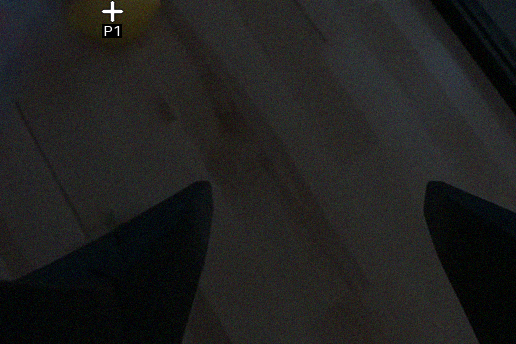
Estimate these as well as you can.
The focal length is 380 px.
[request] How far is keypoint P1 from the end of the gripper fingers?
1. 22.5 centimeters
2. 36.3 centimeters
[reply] 1.
